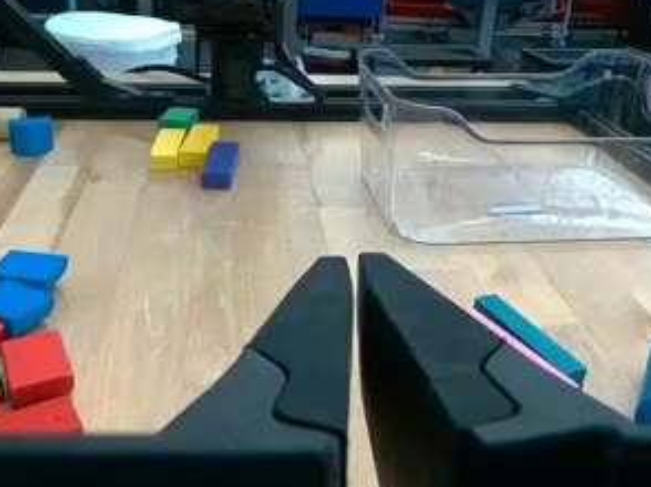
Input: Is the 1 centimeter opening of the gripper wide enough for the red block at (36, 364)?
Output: no
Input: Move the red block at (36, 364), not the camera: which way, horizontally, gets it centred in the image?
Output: right
